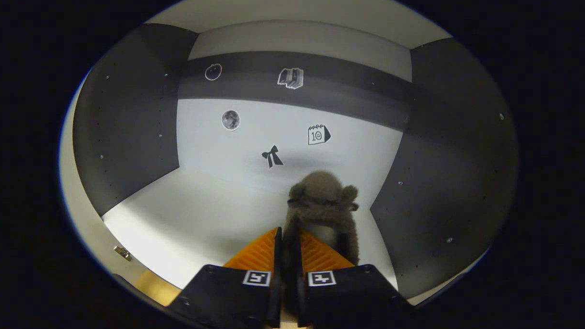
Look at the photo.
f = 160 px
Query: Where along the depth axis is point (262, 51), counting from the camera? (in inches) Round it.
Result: Approx. 8 inches.
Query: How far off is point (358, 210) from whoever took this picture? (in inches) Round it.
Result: Approx. 12 inches.
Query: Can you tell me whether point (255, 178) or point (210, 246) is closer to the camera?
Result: Point (210, 246).
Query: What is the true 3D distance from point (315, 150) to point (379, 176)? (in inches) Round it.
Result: Approx. 6 inches.
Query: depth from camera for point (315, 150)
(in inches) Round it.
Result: Approx. 11 inches.
